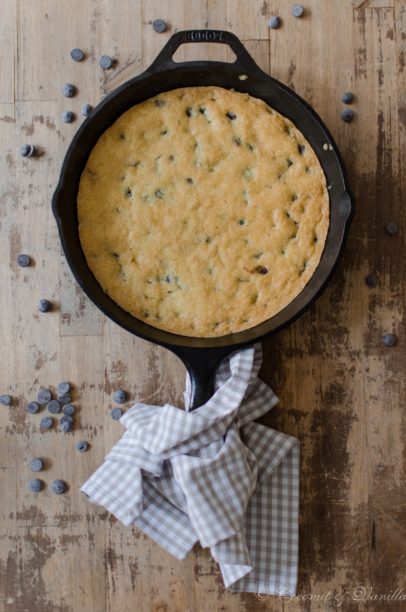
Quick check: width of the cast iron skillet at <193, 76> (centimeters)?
The estimated width of the cast iron skillet at <193, 76> is 26.5 centimeters.
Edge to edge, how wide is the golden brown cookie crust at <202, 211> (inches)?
The golden brown cookie crust at <202, 211> has a width of 9.1 inches.
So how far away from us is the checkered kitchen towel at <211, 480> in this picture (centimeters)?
Measured from the camera, the checkered kitchen towel at <211, 480> is 43.5 centimeters away.
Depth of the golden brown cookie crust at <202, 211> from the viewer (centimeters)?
From the lens, the golden brown cookie crust at <202, 211> is about 44.8 centimeters away.
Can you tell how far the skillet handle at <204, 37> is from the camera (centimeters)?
The depth of the skillet handle at <204, 37> is 41.7 centimeters.
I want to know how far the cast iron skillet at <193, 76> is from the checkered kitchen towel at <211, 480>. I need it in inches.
The checkered kitchen towel at <211, 480> lies at a distance from the cast iron skillet at <193, 76> of about 14.5 inches.
